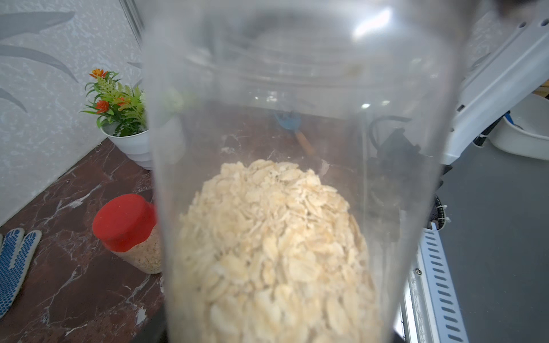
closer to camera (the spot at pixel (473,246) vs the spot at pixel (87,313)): The spot at pixel (87,313).
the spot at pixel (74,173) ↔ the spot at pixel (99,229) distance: 35.7 centimeters.
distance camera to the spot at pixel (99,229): 24.5 centimeters.
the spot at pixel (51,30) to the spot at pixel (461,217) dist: 97.5 centimeters.
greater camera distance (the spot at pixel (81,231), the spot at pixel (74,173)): The spot at pixel (74,173).
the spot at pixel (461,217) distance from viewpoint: 39.9 centimeters.
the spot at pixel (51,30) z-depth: 43.5 centimeters.
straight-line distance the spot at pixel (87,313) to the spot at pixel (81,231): 15.6 centimeters.
